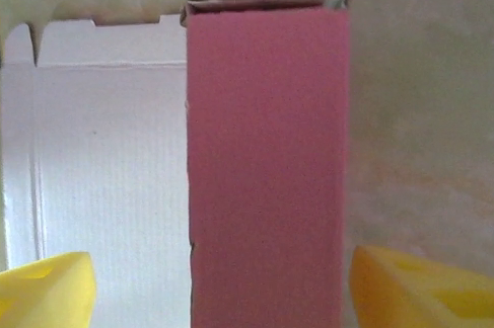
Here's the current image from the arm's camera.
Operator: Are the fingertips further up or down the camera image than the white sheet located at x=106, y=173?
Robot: Down.
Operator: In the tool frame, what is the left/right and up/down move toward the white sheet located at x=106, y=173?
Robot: Left: 6.5 centimeters, down: 5.6 centimeters.
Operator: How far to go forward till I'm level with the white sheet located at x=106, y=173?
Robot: 12.4 centimeters.
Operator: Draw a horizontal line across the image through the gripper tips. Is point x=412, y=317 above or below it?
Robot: Below.
